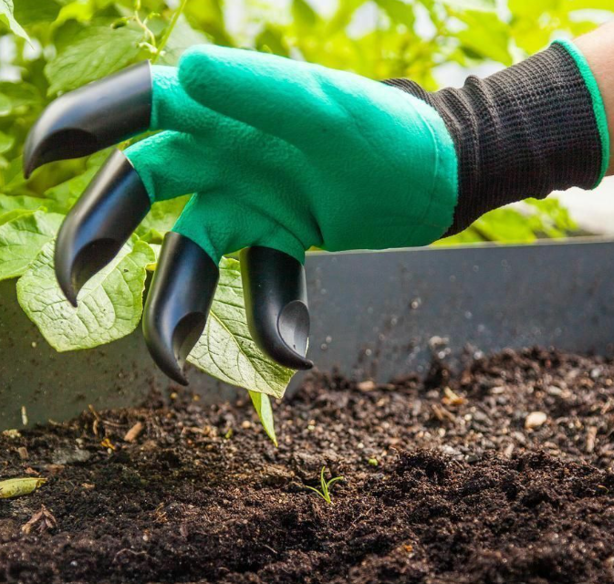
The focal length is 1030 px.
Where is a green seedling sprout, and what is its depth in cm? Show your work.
Location: (325, 486)
Edge pixels: (319, 495), (334, 476)
Size in pixels = sqrt((334 - 319)^2 + (495 - 476)^2) = 24 px
Physical size: about 1.1 cm
Distance from the camera = focal length * physical size / size in pixels = 1030 * 1.1 / 24 = 47.2 cm
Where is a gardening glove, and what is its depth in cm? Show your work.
Location: (302, 174)
Edge pixels: (69, 215), (603, 124)
Size in pixels = sqrt((603 - 69)^2 + (215 - 124)^2) = 542 px
Physical size: about 22.5 cm
Distance from the camera = focal length * physical size / size in pixels = 1030 * 22.5 / 542 = 42.8 cm
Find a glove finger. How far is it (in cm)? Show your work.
Location: (265, 88)
Edge pixels: (179, 68), (345, 112)
Size in pixels = sqrt((345 - 179)^2 + (112 - 68)^2) = 172 px
Physical size: about 6.6 cm
Distance from the camera = focal length * physical size / size in pixels = 1030 * 6.6 / 172 = 39.5 cm
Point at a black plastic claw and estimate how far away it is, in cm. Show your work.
Location: (98, 224)
Edge pixels: (62, 289), (131, 165)
Size in pixels = sqrt((131 - 62)^2 + (289 - 165)^2) = 142 px
Physical size: about 5.5 cm
Distance from the camera = focal length * physical size / size in pixels = 1030 * 5.5 / 142 = 39.9 cm
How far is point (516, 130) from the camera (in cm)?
45.3
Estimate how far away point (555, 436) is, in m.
0.598
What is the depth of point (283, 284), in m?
0.438
